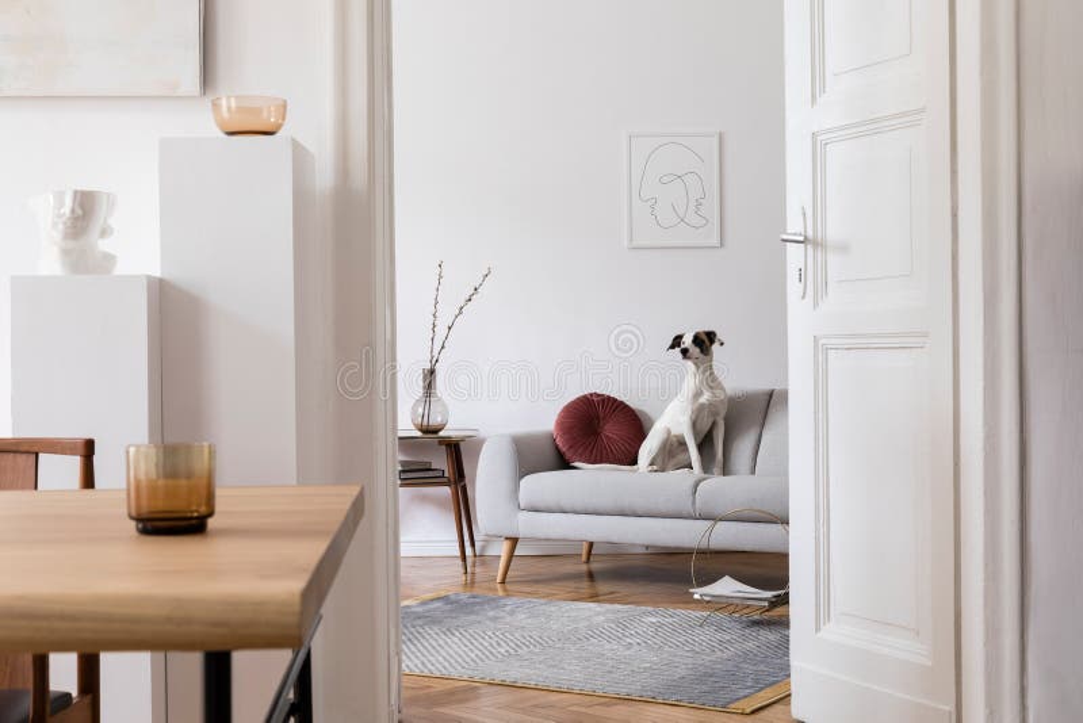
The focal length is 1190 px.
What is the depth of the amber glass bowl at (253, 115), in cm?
252.0
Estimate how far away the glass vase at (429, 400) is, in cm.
533.6
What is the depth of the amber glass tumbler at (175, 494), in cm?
113.9
